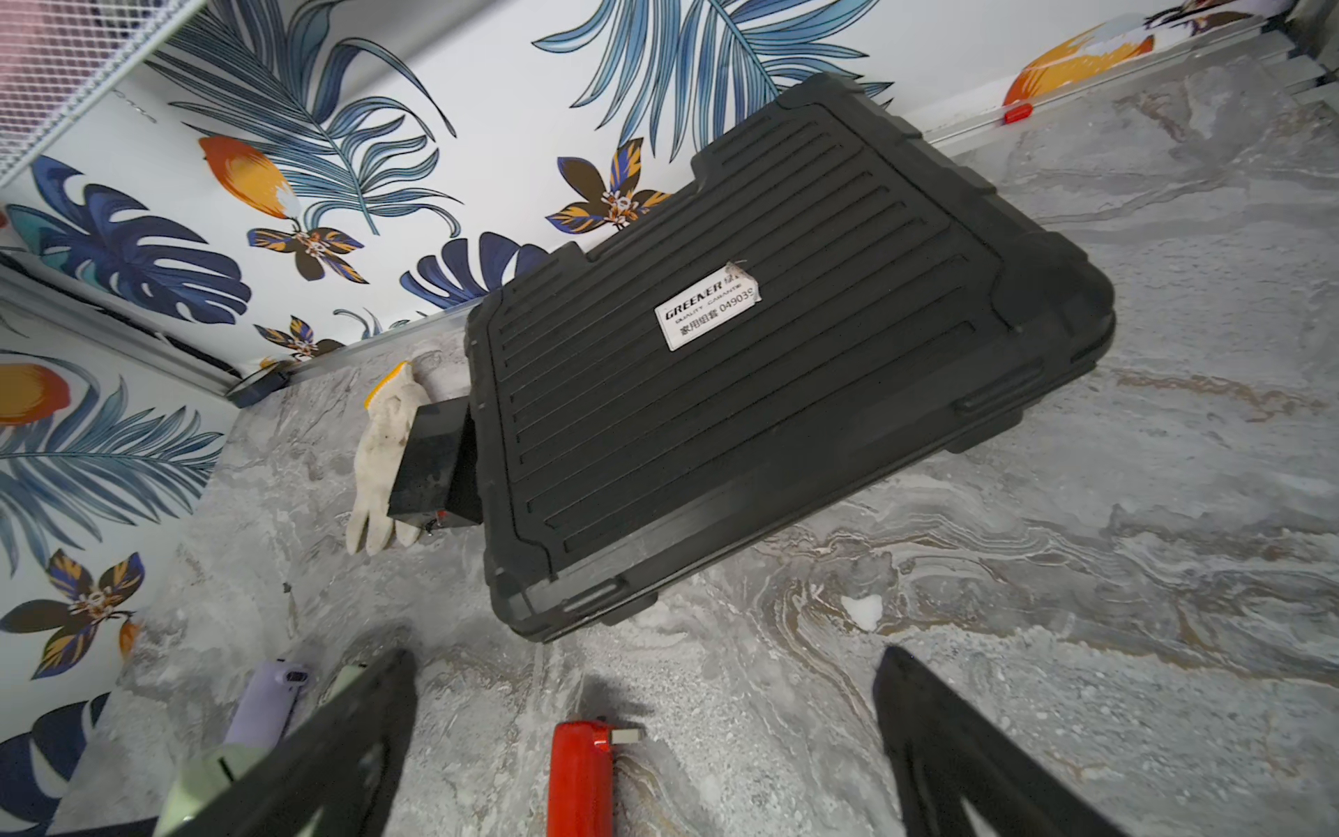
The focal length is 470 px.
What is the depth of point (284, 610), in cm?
47.3
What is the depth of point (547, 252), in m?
0.538
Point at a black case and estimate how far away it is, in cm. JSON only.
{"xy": [932, 312], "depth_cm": 24.3}
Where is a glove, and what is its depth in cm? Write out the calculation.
Pixel: (397, 396)
Opposite edges: (381, 550), (395, 368)
Apparent size = sqrt((395 - 381)**2 + (550 - 368)**2) = 183 px
Real size ~ 19.9 cm
Depth = focal length * real size / apparent size = 470 * 19.9 / 183 = 51.1 cm
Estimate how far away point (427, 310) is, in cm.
62.8
